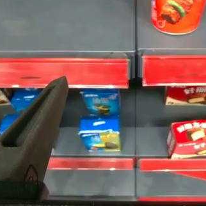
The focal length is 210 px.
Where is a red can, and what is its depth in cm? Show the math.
Location: (180, 1)
Opposite edges: (152, 5), (205, 5)
Apparent span = 205 - 152 = 53 px
Actual span ≈ 5.8 cm
Distance from the camera = focal length · actual span / apparent span = 210 · 5.8 / 53 = 23.0 cm
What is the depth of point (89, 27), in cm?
28.6
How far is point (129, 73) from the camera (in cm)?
26.5
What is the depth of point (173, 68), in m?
0.254
